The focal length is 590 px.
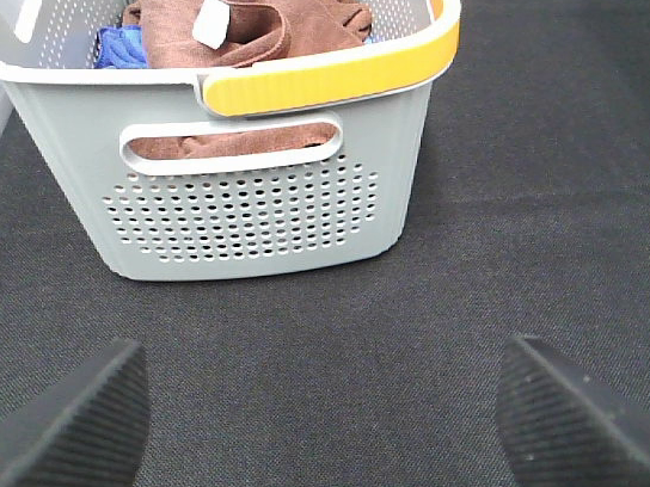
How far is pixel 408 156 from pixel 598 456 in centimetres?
29.4

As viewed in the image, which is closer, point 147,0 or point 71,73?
point 71,73

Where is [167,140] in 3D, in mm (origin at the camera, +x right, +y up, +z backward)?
(-101, 67, -378)

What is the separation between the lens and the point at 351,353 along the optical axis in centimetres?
39.1

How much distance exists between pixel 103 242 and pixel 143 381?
0.297 meters

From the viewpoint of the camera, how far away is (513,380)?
4.46 inches

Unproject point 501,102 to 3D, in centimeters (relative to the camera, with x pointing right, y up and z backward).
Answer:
(16.6, 13.3, -55.3)

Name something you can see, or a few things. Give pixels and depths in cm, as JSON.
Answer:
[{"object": "grey perforated plastic basket", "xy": [253, 216], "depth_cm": 37.1}, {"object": "reddish-brown microfibre towel", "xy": [265, 19], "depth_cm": 43.8}, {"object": "bright blue cloth", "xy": [122, 47], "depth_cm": 48.7}]

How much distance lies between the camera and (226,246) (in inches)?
15.47

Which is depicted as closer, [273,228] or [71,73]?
[71,73]

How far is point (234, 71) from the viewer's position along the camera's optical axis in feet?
0.925

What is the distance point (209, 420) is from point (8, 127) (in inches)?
13.98

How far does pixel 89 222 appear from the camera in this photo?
37.5 centimetres

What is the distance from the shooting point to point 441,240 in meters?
0.450

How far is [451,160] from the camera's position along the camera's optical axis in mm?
505

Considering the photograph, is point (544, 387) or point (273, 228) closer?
point (544, 387)

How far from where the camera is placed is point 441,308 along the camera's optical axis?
1.351 feet

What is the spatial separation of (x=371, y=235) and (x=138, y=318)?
0.172 metres
